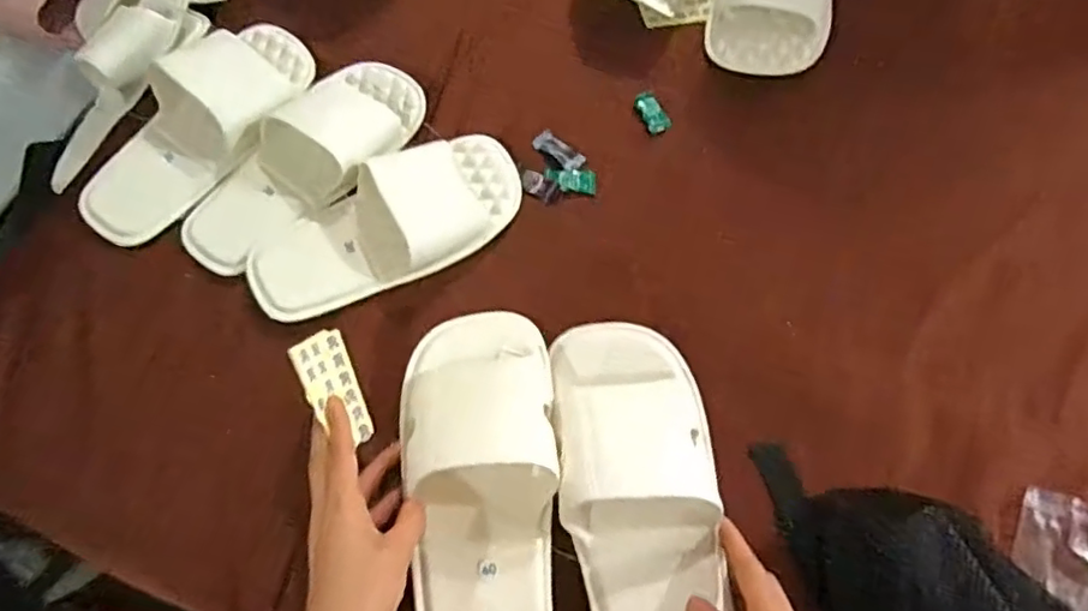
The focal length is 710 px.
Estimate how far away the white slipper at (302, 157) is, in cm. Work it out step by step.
Edges: (189, 255), (407, 75)
True size parallel to the image plane ≈ 24.4 cm
Apparent size = √((407 - 189)² + (255 - 75)²) = 283 px
Distance = focal length · true size / apparent size = 710 · 24.4 / 283 = 61.2 cm
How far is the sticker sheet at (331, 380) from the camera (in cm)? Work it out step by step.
Edges: (313, 333), (357, 446)
True size parallel to the image plane ≈ 8.6 cm
Apparent size = √((357 - 313)² + (446 - 333)²) = 121 px
Distance = focal length · true size / apparent size = 710 · 8.6 / 121 = 50.5 cm
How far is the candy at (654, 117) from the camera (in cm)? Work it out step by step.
Edges: (638, 94), (663, 133)
True size parallel to the image plane ≈ 4.3 cm
Apparent size = √((663 - 638)² + (133 - 94)²) = 46 px
Distance = focal length · true size / apparent size = 710 · 4.3 / 46 = 66.4 cm
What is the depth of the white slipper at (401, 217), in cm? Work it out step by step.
Edges: (245, 276), (518, 173)
True size parallel to the image plane ≈ 24.2 cm
Apparent size = √((518 - 245)² + (276 - 173)²) = 292 px
Distance = focal length · true size / apparent size = 710 · 24.2 / 292 = 58.8 cm
